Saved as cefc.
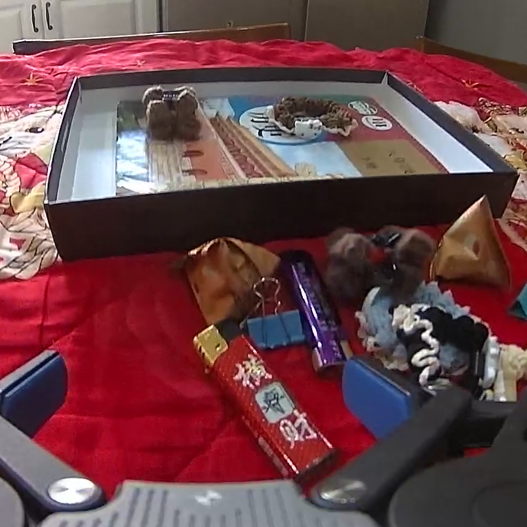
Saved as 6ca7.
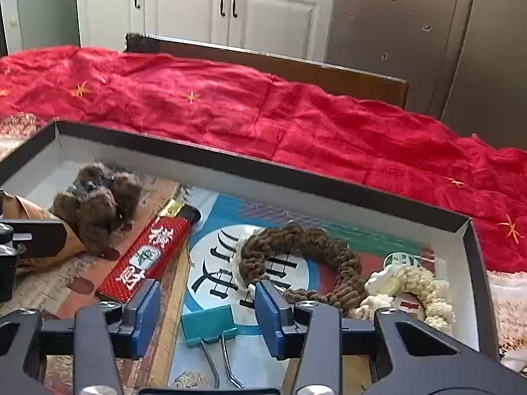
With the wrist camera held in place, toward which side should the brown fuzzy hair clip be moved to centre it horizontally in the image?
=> right
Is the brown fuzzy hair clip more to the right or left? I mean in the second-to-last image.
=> right
